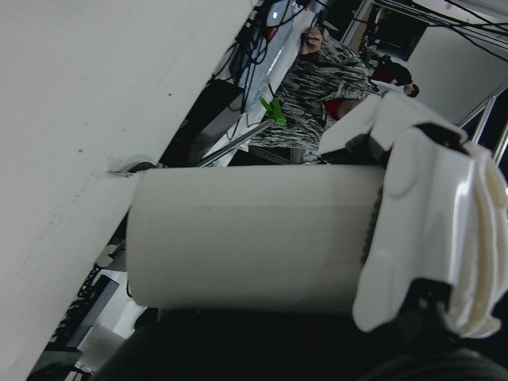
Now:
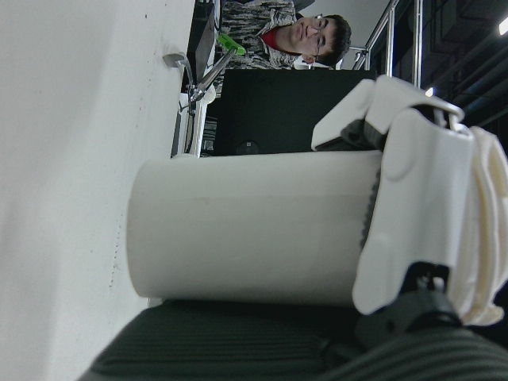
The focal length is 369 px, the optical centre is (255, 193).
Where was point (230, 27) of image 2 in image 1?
[299, 85]
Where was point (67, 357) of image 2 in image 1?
out of view
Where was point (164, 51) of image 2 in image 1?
[116, 164]
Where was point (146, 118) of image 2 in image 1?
[66, 226]
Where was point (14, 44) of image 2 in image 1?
out of view
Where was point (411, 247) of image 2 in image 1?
moved
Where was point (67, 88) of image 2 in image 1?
out of view
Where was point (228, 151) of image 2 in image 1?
hidden
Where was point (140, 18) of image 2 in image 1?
[69, 155]
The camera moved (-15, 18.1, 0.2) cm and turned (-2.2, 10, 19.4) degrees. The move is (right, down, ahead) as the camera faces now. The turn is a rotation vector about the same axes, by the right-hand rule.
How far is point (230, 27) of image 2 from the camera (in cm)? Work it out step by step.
Match in image 1: (299, 85)
Lens distortion: small
With the camera's turn undone = (299, 85) rotated by (2.2, -10, -19.4) degrees = (194, 72)
Disparity in y = 72 - 27 = 45 px
Pixels from centre = 72 - 193 = -121 px
Depth = (focal length · move down - pixels from centre · move ahead) / disparity = (369 · 18.1 - (-121) · 0.2) / 45 = (6678.9 - (-24.2)) / 45 = 6703.1 / 45 = 149.0 cm
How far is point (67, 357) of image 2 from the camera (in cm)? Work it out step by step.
Match in image 1: out of view, so can't triangulate
Depth ≈ 26.2 cm
